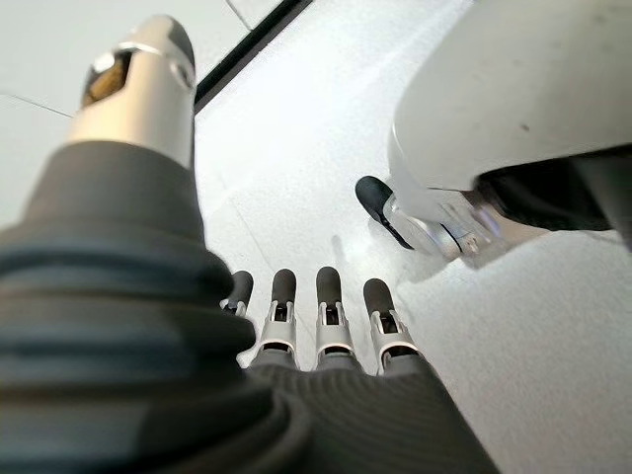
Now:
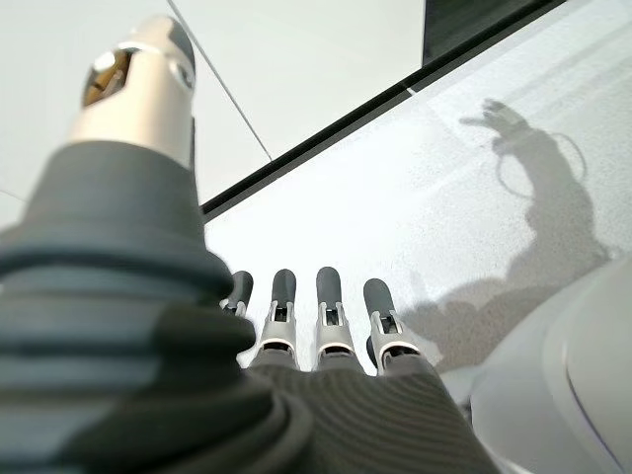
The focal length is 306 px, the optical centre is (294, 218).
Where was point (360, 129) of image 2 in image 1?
out of view
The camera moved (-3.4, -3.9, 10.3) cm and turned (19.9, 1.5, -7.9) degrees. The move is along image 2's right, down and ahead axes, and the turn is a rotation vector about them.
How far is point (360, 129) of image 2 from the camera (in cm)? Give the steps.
Match in image 1: out of view, so can't triangulate
Estimated depth: about 71.6 cm
